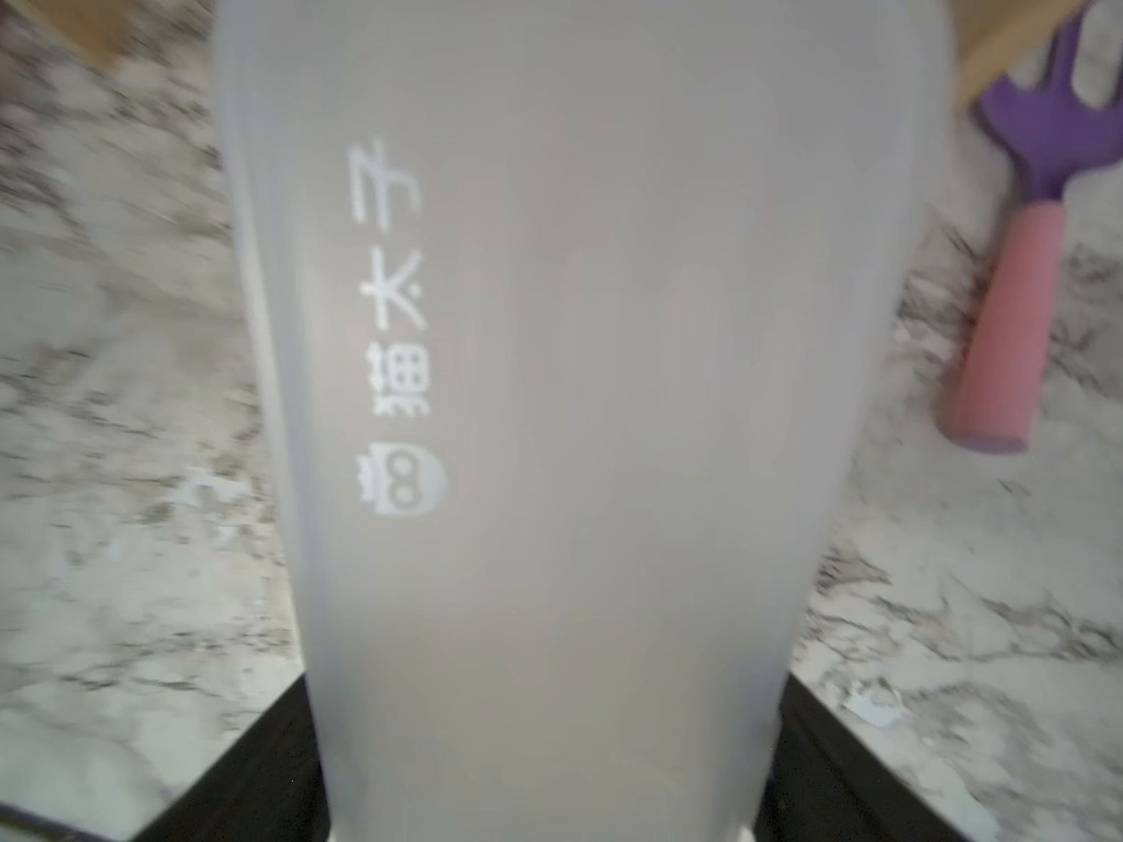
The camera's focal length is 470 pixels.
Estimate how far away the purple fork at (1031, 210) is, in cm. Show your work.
Real size ~ 18.8 cm
Endpoints: (967, 447), (1077, 44)
Size in the image = sqrt((1077 - 967)**2 + (447 - 44)**2) = 418 px
Distance from the camera = focal length * real size / size in the image = 470 * 18.8 / 418 = 21.1 cm
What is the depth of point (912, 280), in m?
0.219
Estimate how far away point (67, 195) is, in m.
0.259
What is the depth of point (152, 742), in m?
0.240
